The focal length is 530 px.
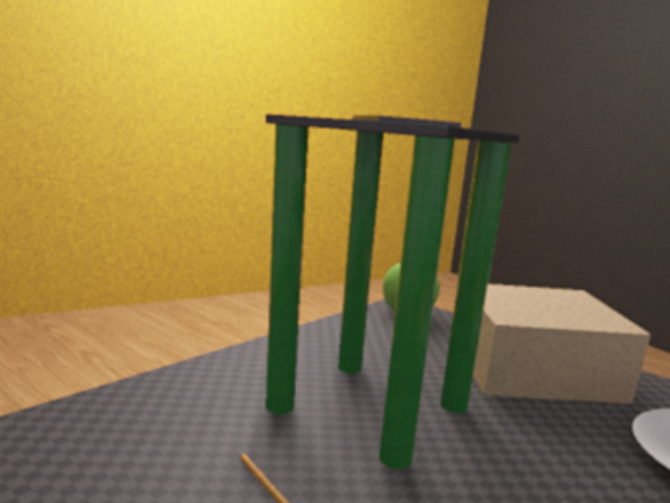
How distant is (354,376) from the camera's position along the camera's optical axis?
0.565 metres

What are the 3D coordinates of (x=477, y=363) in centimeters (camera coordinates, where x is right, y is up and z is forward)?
(15.7, -12.5, 57.1)

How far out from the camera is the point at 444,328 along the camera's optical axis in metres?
0.732

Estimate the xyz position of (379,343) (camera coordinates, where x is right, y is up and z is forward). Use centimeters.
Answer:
(5.7, -11.7, 66.4)

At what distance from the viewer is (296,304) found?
461mm

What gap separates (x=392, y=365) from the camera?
39.6 centimetres

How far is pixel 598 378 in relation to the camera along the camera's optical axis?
538mm

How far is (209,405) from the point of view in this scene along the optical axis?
1.592 feet

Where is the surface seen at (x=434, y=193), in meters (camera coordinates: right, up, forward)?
(0.067, 0.038, 0.361)

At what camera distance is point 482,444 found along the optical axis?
45.1 cm

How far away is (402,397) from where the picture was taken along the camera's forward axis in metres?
0.394

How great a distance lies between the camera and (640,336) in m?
0.528
